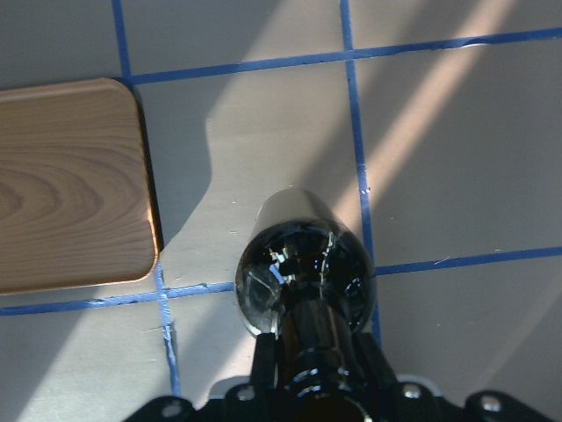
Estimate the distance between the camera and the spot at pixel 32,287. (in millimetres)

461 millimeters.

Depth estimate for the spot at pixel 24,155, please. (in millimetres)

446 millimeters.

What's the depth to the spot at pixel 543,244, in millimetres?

461 millimeters.

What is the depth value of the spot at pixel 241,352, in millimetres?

474 millimeters.

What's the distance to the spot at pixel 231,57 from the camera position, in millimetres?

439 millimeters.

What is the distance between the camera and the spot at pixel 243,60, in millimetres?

439 millimeters.

